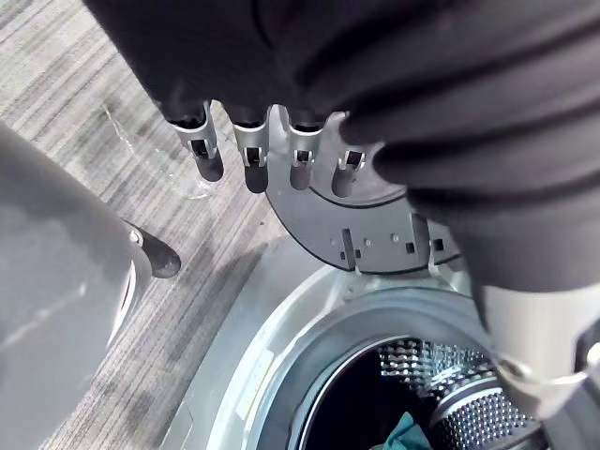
Could you estimate how far the point at x=217, y=406 is from the camera, in millimetres? Reply in plain English.
=> Its depth is about 454 mm.
Could you estimate how far the point at x=328, y=213 is from the camera, in millimetres? Reply in plain English.
=> Its depth is about 336 mm.
Could you estimate how far the point at x=310, y=117 is from the camera, in millimetres? Reply in plain English.
=> Its depth is about 134 mm.
Could you estimate how far the point at x=382, y=130 is from the camera, in millimetres? Reply in plain English.
=> Its depth is about 62 mm.
Could you estimate how far the point at x=94, y=122 is from the camera, in millimetres? Reply in plain English.
=> Its depth is about 537 mm.
Could you estimate how far the point at x=91, y=164 is from the camera, in millimetres? Reply in plain English.
=> Its depth is about 527 mm.
From where this photo was taken, how far away is the point at x=277, y=329, in millimetres? Reply in plain English.
=> I'd estimate 432 mm.
